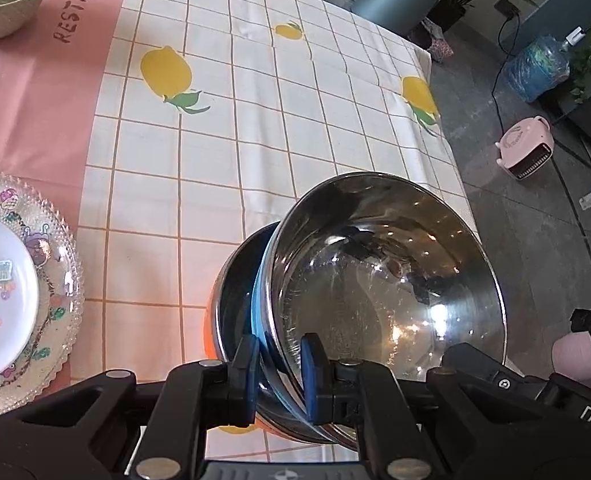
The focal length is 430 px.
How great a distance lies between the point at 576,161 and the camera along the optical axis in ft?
7.234

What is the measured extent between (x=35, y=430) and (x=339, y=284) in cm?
15.7

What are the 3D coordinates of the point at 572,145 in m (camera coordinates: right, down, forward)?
(1.797, -0.609, 2.294)

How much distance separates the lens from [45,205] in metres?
0.216

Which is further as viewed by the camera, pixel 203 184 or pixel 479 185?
pixel 479 185

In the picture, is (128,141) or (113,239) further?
(128,141)

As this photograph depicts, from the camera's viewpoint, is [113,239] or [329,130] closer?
[113,239]

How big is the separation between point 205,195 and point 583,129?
9.568 ft

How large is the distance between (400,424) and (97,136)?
278 mm

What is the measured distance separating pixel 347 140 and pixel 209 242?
19.4 cm

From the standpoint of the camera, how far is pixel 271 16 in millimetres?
449

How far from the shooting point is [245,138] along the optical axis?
0.342 m

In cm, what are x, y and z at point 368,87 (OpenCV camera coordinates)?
(8.6, -17.8, 47.4)

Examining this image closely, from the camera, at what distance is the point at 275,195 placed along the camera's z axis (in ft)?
1.088

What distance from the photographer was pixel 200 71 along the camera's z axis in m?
0.352

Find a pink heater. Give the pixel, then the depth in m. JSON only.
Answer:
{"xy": [527, 147], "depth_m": 1.378}

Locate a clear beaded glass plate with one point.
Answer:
(54, 233)

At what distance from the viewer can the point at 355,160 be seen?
40.2 cm

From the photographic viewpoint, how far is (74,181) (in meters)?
0.252

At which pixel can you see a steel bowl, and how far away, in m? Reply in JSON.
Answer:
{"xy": [386, 273], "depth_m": 0.213}
